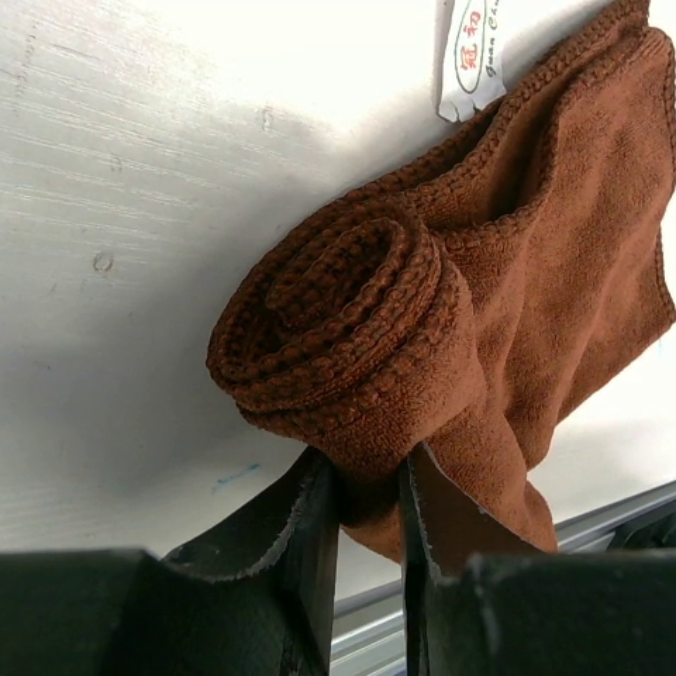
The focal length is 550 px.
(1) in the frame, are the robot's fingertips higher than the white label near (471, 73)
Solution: no
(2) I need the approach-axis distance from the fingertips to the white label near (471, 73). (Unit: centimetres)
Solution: 6.9
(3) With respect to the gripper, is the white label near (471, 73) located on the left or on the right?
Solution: right
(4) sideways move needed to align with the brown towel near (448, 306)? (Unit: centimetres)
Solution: 1.8 right
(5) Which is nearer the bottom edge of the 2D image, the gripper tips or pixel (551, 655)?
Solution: pixel (551, 655)
